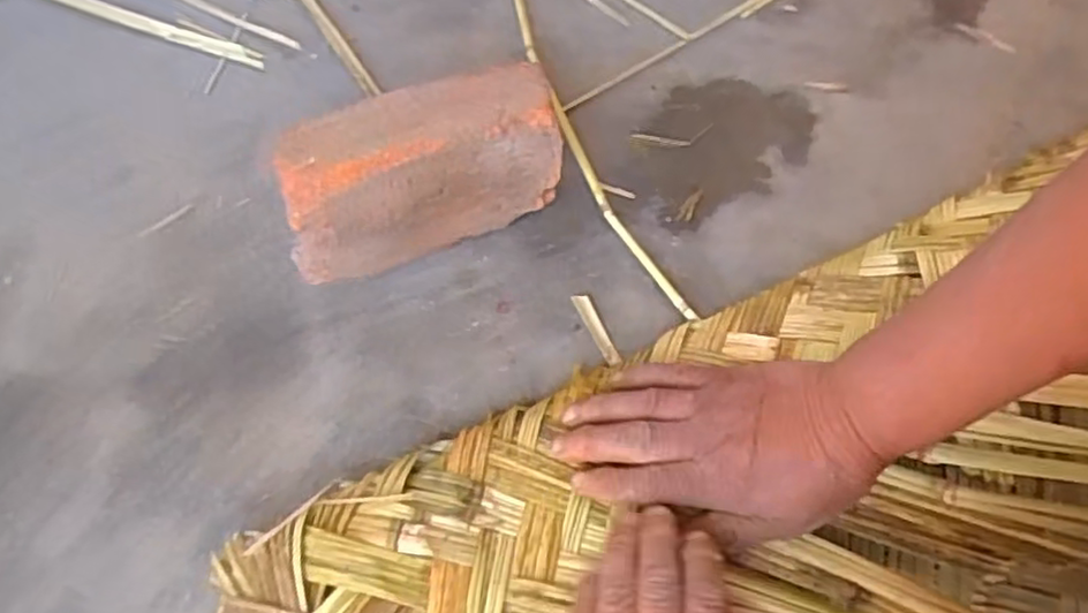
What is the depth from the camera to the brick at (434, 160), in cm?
46.3
